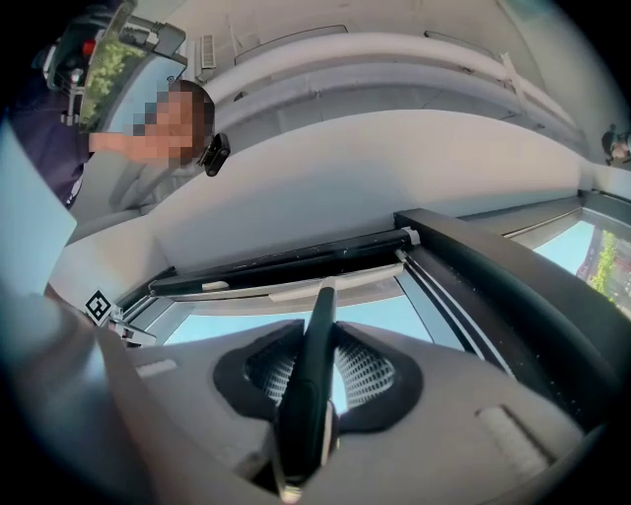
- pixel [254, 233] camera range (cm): 39.2
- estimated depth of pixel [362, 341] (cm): 7.3
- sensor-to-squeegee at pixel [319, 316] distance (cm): 11.4
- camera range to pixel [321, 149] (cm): 30.4
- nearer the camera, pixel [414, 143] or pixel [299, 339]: pixel [299, 339]
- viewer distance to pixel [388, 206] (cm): 33.9
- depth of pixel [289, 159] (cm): 31.7
